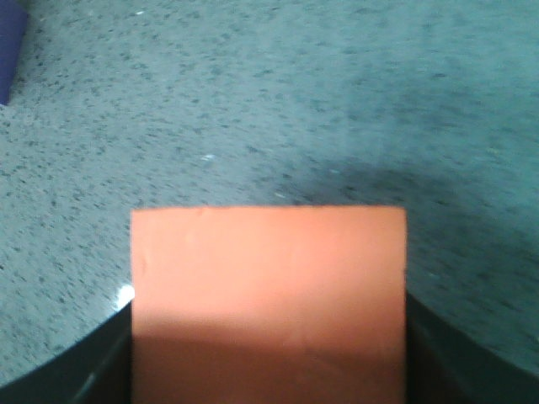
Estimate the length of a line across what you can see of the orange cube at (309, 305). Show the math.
Actual span ≈ 5.7 cm
Endpoints: (132, 305), (405, 305)
Span in pixels = 405 - 132 = 273 px
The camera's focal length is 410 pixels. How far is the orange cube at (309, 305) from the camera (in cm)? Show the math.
Depth = focal length * actual span / span in pixels = 410 * 5.7 / 273 = 8.6 cm
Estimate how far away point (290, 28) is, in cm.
22.4
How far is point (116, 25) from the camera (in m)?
0.24
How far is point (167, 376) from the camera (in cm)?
6.9
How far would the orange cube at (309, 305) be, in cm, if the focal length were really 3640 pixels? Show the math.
Depth = focal length * actual span / span in pixels = 3640 * 5.7 / 273 = 76.0 cm
